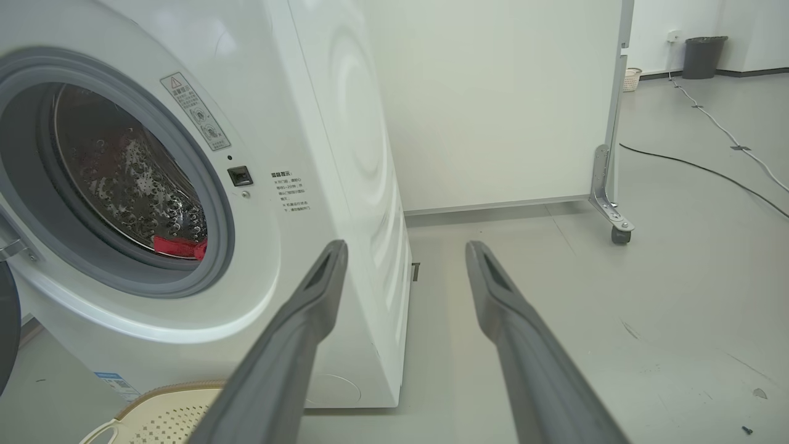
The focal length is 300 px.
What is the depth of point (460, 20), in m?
0.674
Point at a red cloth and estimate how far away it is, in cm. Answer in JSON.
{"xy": [179, 247], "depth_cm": 46.7}
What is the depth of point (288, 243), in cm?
32.5
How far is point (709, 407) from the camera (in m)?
0.428
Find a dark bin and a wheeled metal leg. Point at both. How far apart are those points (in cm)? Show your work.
Dark bin: pixel (703, 47), depth ≈ 202.1 cm
Wheeled metal leg: pixel (623, 227), depth ≈ 74.9 cm
Difference across the image ≈ 208.6 cm
Depth difference = 202.1 − 74.9 = 127.2 cm
Straight-line distance = √(difference across the image² + depth difference²) = √(208.6² + 127.2²) = 244.3 cm
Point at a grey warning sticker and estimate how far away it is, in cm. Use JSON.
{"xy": [174, 82], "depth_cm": 26.5}
